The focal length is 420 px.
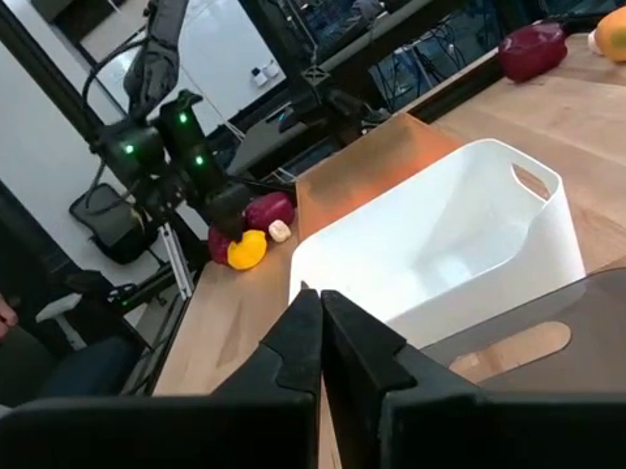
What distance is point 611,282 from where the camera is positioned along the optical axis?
0.282m

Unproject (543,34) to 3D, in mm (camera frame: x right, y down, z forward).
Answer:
(313, -273, 595)

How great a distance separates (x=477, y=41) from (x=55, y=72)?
10.480ft

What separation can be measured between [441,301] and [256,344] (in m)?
0.254

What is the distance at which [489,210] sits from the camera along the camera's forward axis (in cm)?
38.0

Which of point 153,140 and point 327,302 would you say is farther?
point 153,140

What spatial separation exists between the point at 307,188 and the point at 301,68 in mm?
202

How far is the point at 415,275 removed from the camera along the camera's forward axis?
40.2cm

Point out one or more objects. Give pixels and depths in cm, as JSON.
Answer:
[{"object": "white bin", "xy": [449, 261], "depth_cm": 39.4}]

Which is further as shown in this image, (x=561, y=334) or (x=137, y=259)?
(x=137, y=259)

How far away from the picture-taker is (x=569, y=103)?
503mm

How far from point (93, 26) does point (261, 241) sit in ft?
11.541

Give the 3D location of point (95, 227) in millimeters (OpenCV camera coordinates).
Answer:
(-1797, -59, 3401)

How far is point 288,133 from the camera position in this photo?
106.7cm

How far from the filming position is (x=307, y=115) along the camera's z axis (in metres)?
0.709

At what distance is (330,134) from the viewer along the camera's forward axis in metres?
0.744

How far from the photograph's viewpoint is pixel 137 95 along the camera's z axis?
530 millimetres

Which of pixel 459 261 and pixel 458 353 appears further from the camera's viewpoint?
pixel 459 261
